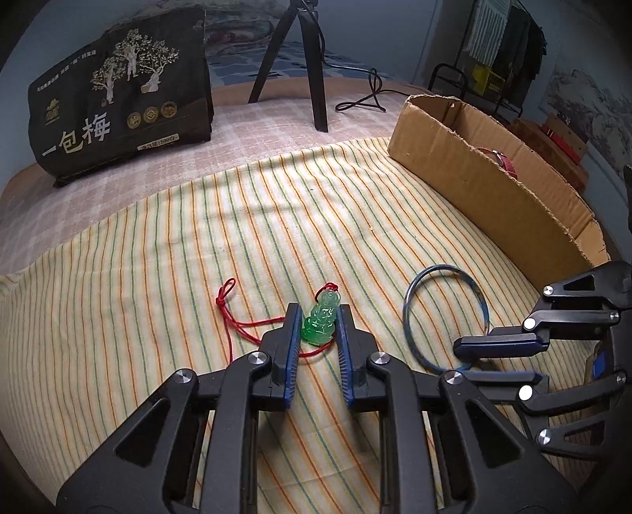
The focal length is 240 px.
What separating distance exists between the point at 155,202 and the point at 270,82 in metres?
0.331

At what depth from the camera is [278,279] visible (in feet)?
0.441

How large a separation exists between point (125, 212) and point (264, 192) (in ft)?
0.379

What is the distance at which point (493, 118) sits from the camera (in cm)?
188.2

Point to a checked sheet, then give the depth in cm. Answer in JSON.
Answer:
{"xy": [257, 130], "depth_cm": 23.6}

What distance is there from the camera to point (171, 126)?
18.7 centimetres

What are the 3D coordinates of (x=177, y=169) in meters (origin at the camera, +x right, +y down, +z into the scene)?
(-0.123, -0.072, 0.184)

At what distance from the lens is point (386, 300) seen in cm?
13.3

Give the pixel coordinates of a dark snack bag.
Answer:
[119,91]

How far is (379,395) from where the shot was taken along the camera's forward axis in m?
0.066

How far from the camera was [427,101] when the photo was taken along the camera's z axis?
21.0 cm

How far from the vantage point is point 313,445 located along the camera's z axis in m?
0.084

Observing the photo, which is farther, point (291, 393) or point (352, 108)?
point (352, 108)

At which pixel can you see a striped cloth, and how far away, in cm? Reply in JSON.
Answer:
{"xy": [158, 244], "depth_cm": 13.5}

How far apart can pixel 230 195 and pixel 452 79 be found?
236.4 cm

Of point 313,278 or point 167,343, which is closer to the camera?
point 167,343

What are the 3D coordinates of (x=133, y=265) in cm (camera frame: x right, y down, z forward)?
(-11.6, 1.0, 12.3)

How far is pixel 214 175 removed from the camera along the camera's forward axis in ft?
0.573

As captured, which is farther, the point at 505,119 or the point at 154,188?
the point at 505,119

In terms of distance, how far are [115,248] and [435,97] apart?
1.108 feet
